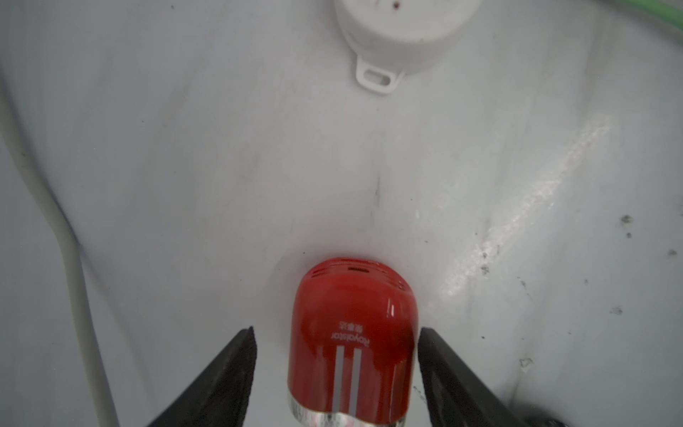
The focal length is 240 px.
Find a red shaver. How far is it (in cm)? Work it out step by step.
Pixel: (354, 317)
Edges: (290, 340), (413, 348)
Apparent size = √((413 - 290)² + (348 - 340)²) = 123 px
Actual size ≈ 4.9 cm
Depth = focal length × actual size / apparent size = 240 × 4.9 / 123 = 9.6 cm
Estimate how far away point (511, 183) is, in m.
0.10
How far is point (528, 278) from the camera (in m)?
0.11
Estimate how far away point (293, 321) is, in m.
0.10
